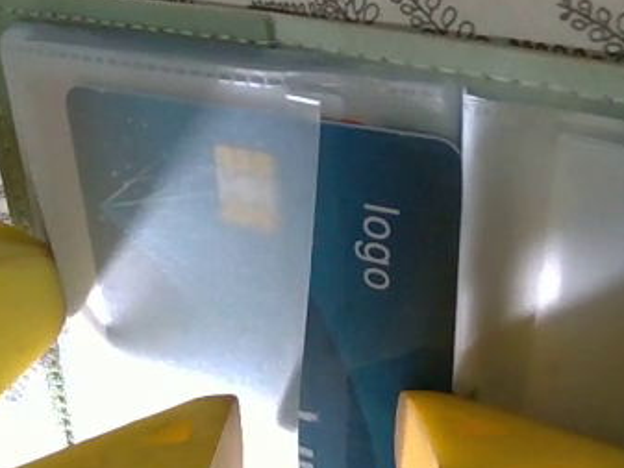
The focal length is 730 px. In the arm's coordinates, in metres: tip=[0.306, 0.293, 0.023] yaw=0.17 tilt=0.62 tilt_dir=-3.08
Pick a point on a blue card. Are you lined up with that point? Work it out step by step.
Blue card: pixel (387, 204)
Going straight down, the gripper lands at: (340, 413)
Offset right in the image ≈ 0.007 m
Offset up in the image ≈ 0.032 m
Image right, in the arm's axes = (cos(yaw), sin(yaw)) = (cos(0.17), sin(0.17)) = (0.986, 0.169)
Image up, in the arm's axes = (-sin(yaw), cos(yaw)) = (-0.169, 0.986)
Move = offset right * image right + offset up * image up = 0.007 * (0.986, 0.169) + 0.032 * (-0.169, 0.986) = (0.001, 0.033) m
New position = tip + move = (0.306, 0.293) + (0.001, 0.033) = (0.307, 0.326) m
Distance to move = sqrt(0.001^2 + 0.033^2) = 0.033 m
Lined up (within 0.02 m)? 0.033 >= 0.02, so no
